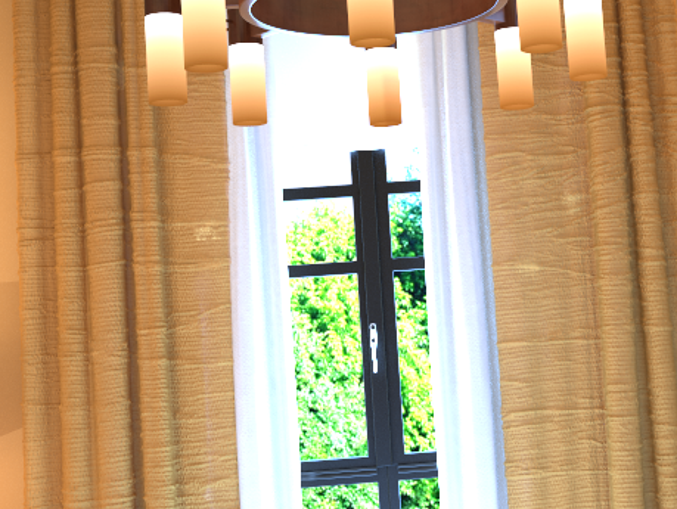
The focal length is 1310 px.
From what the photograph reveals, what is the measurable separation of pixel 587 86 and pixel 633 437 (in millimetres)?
1262

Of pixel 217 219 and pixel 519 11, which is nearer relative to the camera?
pixel 519 11

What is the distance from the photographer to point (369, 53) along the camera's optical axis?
344cm

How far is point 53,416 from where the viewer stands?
474 centimetres

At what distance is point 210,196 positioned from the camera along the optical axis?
4.74 m

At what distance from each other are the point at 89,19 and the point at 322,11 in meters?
1.73

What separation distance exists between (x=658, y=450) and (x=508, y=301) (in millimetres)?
745

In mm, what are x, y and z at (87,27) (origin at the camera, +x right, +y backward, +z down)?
(-884, -4746, -809)

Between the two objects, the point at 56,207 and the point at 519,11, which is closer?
the point at 519,11

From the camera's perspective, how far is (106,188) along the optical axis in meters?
4.70

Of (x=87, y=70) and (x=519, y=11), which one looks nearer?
(x=519, y=11)

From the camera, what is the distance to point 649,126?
181 inches

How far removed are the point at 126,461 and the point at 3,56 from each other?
1565mm

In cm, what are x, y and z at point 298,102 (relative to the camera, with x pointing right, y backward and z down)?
(-15, -513, -59)

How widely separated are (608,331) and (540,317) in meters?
0.25

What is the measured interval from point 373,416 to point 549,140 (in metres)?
1.26

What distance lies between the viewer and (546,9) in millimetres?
2581

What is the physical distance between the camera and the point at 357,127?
16.7 ft

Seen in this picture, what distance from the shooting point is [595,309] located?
465 cm

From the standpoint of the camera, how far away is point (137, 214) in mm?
4696

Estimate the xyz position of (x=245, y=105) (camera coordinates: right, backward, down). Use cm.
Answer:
(-23, -329, -37)
